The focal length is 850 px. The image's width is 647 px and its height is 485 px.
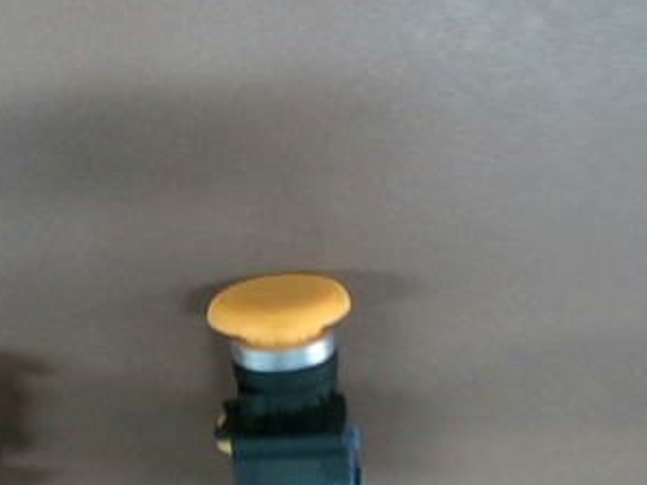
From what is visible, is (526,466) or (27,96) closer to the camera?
(27,96)

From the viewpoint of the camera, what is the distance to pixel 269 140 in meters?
0.24

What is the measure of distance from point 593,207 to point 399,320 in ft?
0.21

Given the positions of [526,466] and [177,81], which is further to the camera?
[526,466]

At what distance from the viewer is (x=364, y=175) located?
0.796 ft

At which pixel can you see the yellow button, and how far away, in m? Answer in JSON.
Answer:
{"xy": [286, 414], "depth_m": 0.229}

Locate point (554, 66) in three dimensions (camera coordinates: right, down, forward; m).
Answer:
(0.063, -0.048, 0.235)

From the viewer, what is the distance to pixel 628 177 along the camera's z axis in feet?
0.79

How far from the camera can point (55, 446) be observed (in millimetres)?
262

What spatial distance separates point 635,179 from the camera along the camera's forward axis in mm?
241

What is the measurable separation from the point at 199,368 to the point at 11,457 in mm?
69

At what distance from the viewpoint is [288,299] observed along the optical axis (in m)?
0.23

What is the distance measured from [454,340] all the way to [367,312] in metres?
0.03

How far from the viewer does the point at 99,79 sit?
0.24 metres

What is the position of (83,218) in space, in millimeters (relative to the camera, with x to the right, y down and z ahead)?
(-71, -7, 246)

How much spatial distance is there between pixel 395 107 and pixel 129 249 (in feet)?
0.29

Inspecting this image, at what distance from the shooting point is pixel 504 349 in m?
0.25
